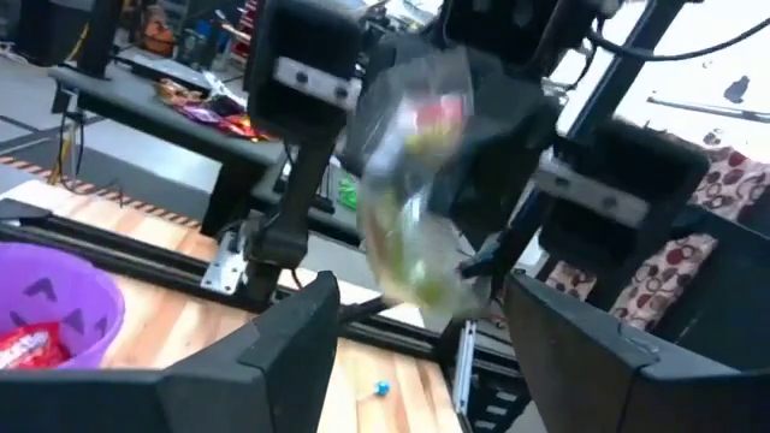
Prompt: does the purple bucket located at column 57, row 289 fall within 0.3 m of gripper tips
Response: no

